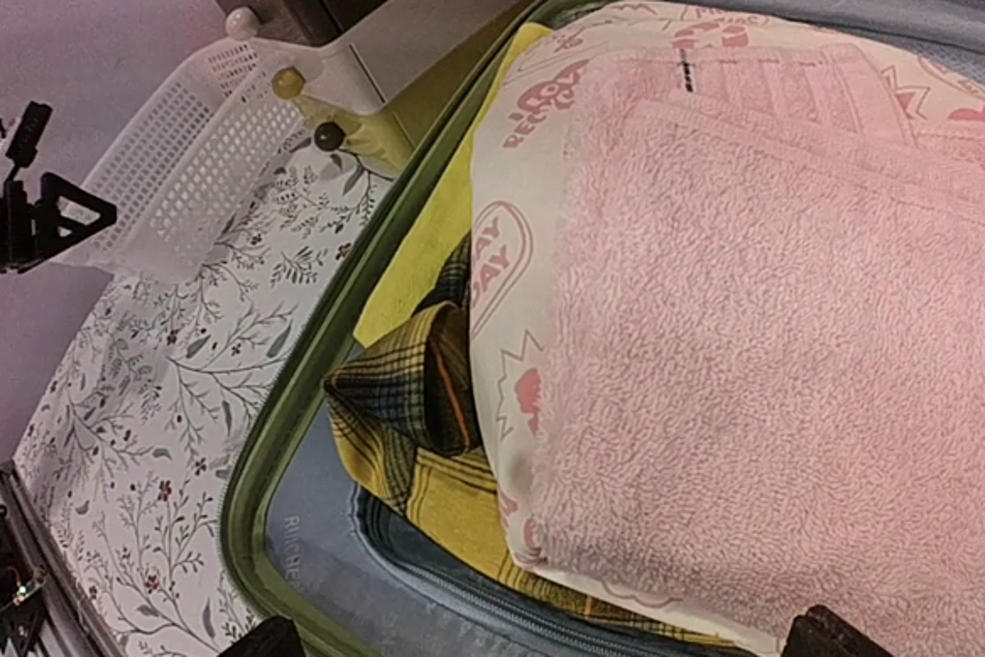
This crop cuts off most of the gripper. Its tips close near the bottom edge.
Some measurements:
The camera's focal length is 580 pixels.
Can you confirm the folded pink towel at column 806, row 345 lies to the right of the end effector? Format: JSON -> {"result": true}
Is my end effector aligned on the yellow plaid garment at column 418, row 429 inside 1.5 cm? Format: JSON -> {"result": false}
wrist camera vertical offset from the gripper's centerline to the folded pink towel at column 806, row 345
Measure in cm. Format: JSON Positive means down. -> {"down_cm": -3.5}
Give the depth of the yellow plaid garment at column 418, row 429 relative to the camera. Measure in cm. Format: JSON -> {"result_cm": 16.3}
